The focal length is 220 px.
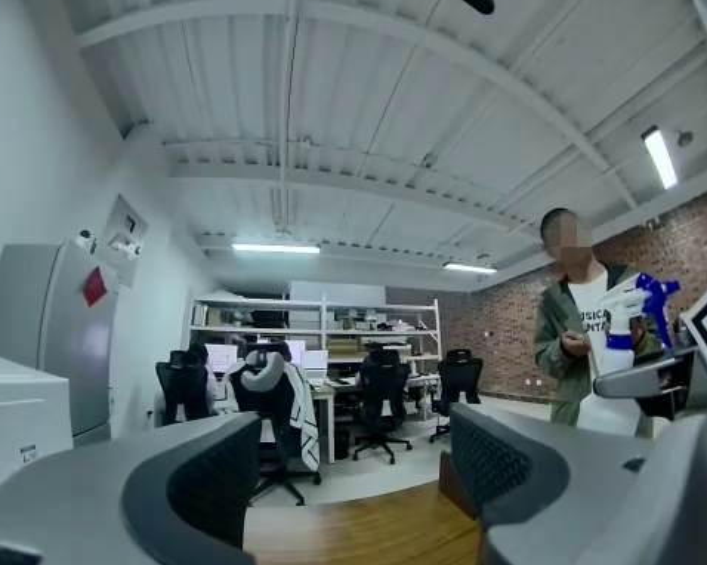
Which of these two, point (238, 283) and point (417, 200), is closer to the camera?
point (417, 200)

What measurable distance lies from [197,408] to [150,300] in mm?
1016

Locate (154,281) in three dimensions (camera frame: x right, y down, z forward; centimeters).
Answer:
(-172.9, -4.6, 158.1)

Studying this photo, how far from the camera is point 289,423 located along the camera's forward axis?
1.226 m

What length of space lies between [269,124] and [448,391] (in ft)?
9.215

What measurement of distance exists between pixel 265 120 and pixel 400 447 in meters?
3.109

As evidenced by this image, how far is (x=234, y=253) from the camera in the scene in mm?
3129

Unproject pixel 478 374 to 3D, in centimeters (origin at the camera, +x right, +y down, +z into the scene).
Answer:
(124.0, 89.6, 191.2)

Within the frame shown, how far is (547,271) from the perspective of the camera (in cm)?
281.7

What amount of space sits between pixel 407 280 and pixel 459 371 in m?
1.999

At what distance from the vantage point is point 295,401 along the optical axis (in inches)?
48.04

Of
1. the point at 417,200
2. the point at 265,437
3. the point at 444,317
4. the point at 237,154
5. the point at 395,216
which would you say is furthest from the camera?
the point at 444,317

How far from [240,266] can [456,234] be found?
313.5cm

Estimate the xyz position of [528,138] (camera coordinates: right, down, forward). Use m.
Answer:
(1.447, -1.251, 1.431)

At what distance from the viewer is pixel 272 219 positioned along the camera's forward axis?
2612mm

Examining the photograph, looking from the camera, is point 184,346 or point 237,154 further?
point 184,346

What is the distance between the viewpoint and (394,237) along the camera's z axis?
3096 mm

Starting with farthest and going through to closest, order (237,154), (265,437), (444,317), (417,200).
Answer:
(444,317) → (417,200) → (237,154) → (265,437)

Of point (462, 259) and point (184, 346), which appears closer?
point (184, 346)

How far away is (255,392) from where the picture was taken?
3.978 feet

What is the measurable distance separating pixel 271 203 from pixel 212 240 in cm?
112.9

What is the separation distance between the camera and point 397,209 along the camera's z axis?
250.3cm

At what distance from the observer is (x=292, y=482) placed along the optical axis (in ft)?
4.144
